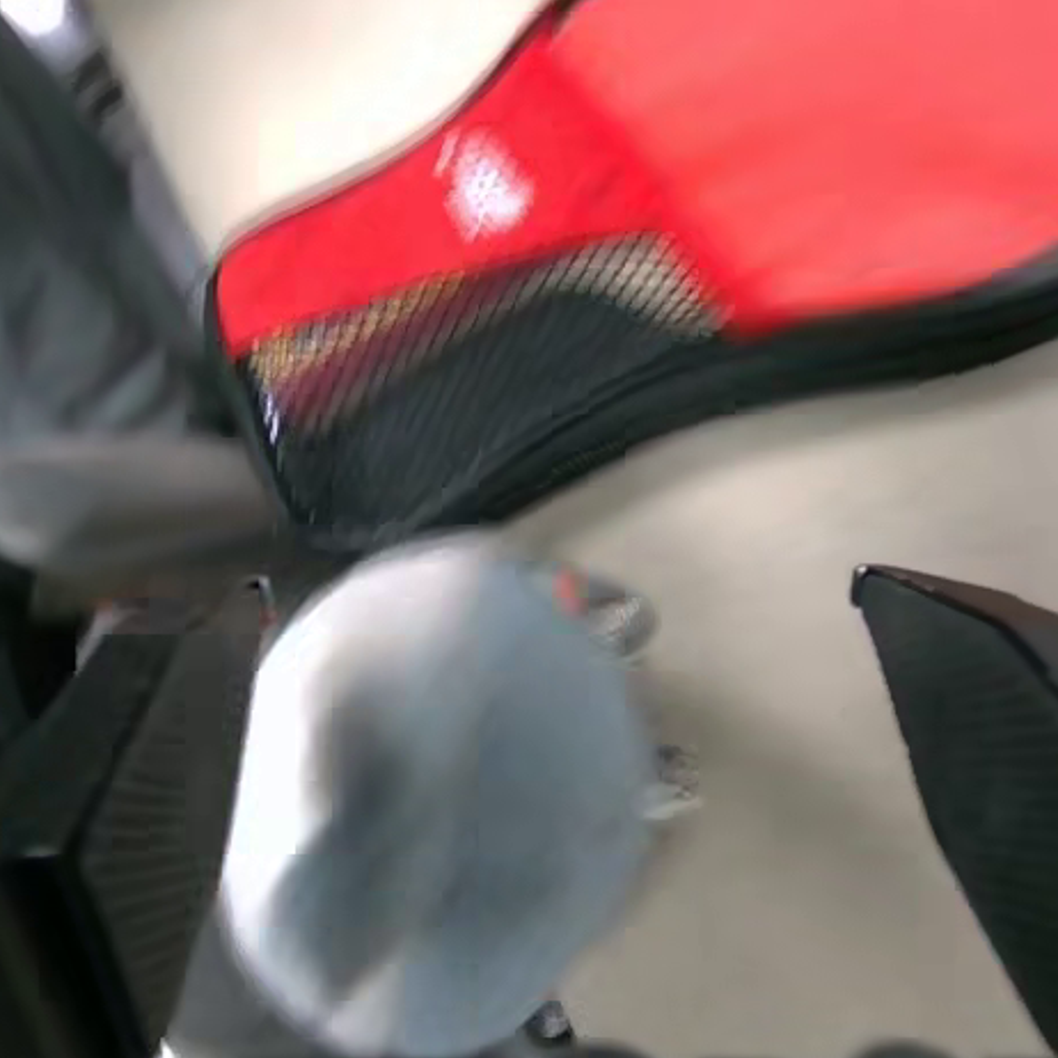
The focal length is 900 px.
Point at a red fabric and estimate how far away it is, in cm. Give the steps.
Pixel: (353, 248)
Endpoints: (240, 240), (609, 130)
Size in the image = sqrt((609 - 240)**2 + (240 - 130)**2) = 385 px
Physical size ~ 10.7 cm
Distance from the camera = focal length * physical size / size in the image = 900 * 10.7 / 385 = 25.0 cm
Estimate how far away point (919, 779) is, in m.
0.091
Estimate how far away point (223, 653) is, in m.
0.086
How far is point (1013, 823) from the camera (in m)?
0.074
